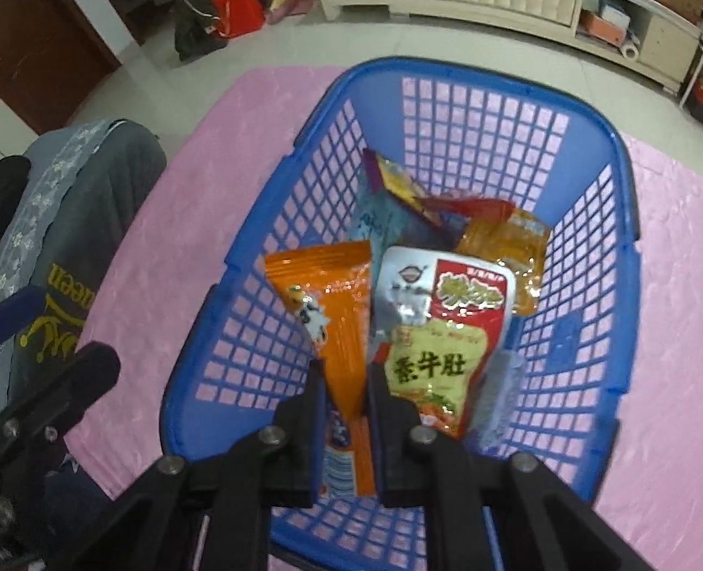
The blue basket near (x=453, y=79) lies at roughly 15.9 cm from the camera.
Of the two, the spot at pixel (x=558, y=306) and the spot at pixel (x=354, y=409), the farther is the spot at pixel (x=558, y=306).
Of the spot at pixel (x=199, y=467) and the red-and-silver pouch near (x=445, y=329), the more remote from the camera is the red-and-silver pouch near (x=445, y=329).
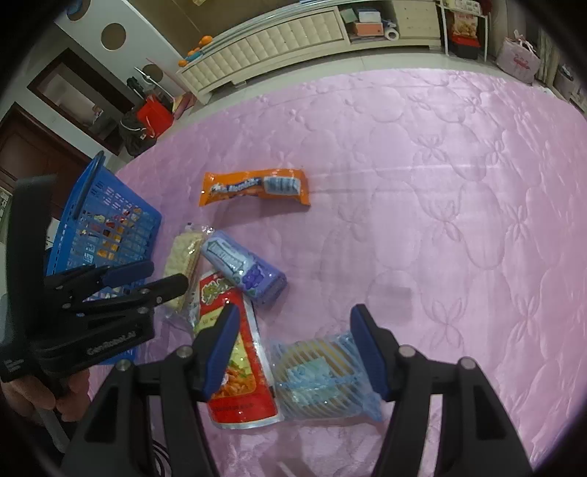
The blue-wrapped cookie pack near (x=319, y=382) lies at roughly 11.3 cm from the camera.
